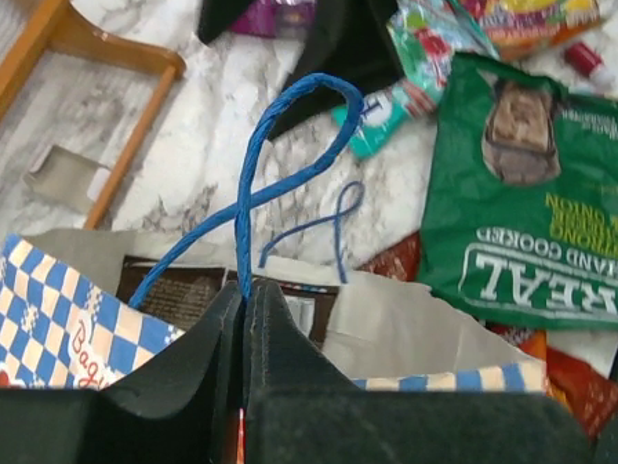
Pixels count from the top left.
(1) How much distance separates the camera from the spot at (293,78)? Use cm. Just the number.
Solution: 26.4
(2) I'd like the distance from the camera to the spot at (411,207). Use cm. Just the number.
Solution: 50.7
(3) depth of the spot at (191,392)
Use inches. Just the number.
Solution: 2.9
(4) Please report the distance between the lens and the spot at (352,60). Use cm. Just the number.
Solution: 25.9
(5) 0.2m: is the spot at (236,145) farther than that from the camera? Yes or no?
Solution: Yes
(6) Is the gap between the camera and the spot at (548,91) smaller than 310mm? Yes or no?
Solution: No
